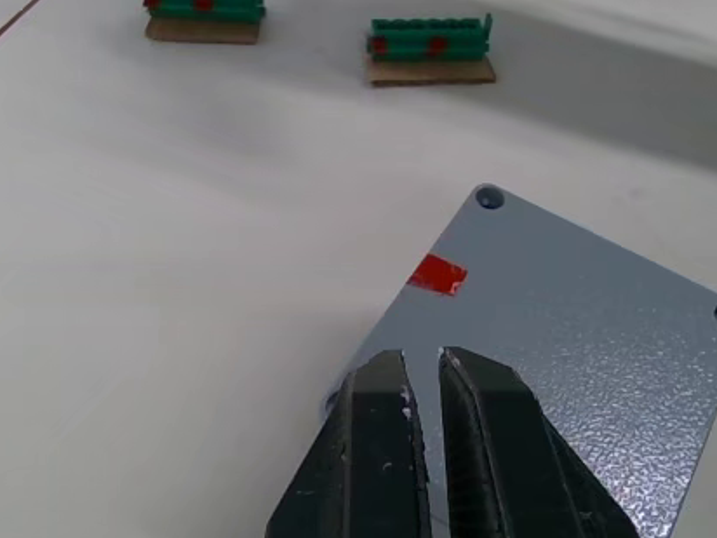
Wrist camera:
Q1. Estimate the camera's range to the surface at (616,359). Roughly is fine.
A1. 14 centimetres.

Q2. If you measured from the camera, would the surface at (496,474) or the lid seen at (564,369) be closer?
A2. the surface at (496,474)

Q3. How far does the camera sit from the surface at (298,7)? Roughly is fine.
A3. The camera is 31 centimetres from the surface at (298,7).

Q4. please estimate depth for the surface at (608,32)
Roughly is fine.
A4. 31 centimetres or so.

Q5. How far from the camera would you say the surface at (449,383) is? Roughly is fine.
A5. Approximately 9 centimetres.

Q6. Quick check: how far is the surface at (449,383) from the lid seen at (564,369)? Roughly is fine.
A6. 6 centimetres or so.

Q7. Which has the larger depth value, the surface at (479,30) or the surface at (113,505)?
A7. Looks like the surface at (479,30).

